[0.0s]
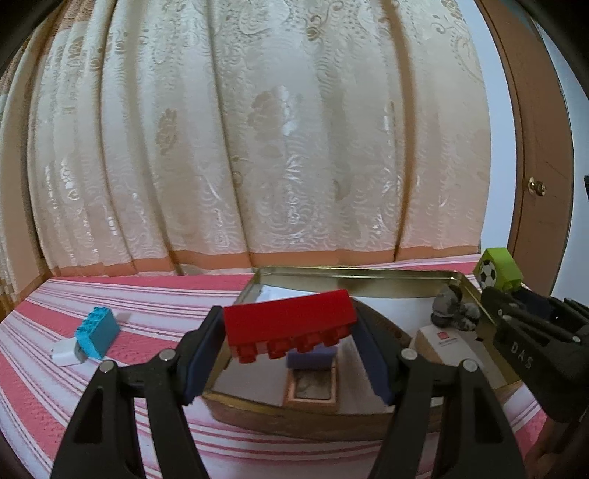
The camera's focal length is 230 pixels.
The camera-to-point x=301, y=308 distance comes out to 0.104 metres.
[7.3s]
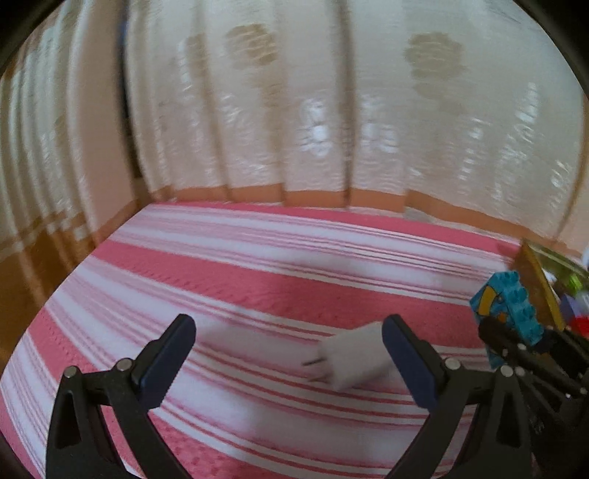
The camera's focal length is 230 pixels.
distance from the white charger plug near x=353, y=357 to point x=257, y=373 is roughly 0.069 metres
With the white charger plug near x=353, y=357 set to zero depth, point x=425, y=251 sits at 0.123 metres.
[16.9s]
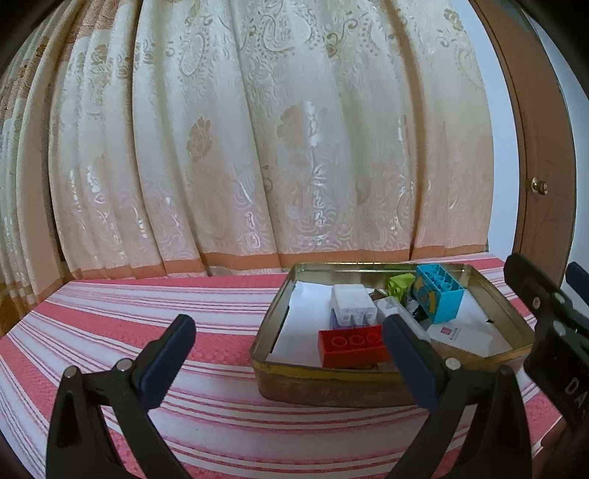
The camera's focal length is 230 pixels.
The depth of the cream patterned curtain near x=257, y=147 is 0.365 metres.
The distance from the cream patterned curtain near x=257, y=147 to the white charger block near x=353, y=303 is 0.306 metres.
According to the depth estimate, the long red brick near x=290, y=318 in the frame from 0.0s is 0.100 metres from the camera.
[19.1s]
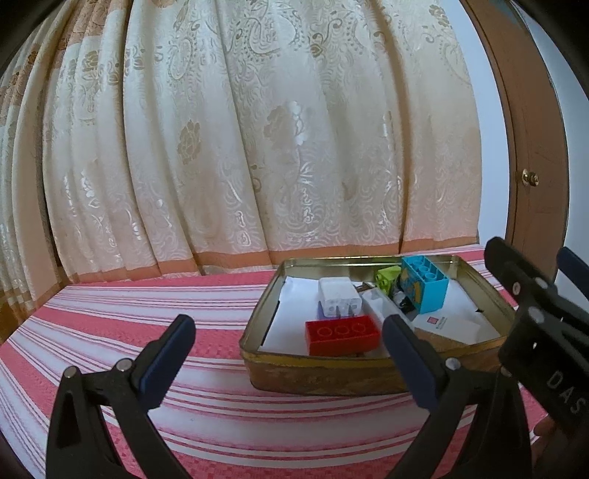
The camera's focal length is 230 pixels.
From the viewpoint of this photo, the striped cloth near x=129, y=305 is 0.333 metres away.
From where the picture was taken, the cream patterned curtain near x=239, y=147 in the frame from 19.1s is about 0.351 metres away.
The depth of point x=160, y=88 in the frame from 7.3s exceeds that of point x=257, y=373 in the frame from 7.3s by 0.103 metres.
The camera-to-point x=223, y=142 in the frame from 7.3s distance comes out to 0.306 metres.
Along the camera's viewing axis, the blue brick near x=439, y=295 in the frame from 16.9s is 0.181 metres out.
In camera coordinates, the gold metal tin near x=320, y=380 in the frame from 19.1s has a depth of 0.161 metres.
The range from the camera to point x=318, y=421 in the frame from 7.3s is 0.115 metres.
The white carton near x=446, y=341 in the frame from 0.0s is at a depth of 0.166 metres.
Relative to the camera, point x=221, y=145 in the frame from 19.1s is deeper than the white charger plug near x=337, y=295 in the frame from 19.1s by 0.124 metres.
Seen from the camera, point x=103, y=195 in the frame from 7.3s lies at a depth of 0.285 metres.
